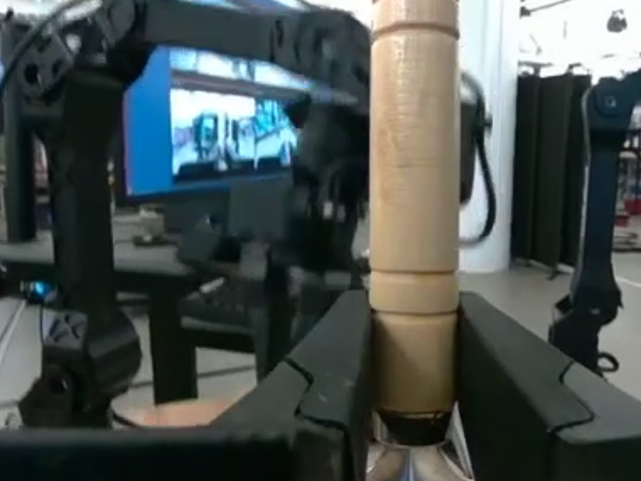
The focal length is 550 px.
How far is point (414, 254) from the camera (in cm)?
9.3
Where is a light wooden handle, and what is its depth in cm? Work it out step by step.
Pixel: (412, 149)
Opposite edges: (370, 178), (459, 178)
Span in the image = 459 - 370 = 89 px
True span ≈ 1.5 cm
Depth = focal length * true span / span in the image = 550 * 1.5 / 89 = 9.3 cm
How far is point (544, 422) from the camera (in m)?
0.06
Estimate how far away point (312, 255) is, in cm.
35.5
